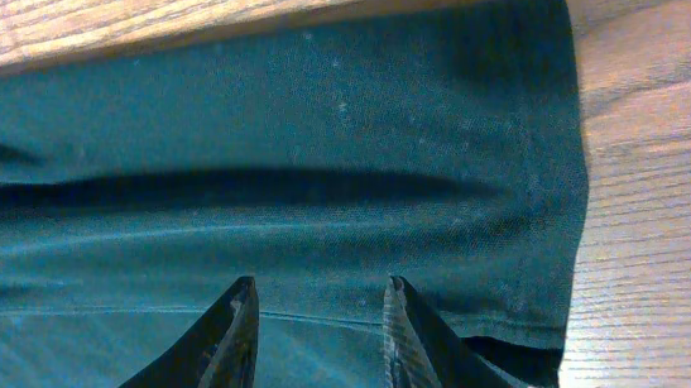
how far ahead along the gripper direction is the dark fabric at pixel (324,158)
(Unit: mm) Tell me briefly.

79 mm or so.

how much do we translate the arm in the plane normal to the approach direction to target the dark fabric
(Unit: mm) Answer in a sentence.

Correction is 0 mm to the right and 2 mm up.

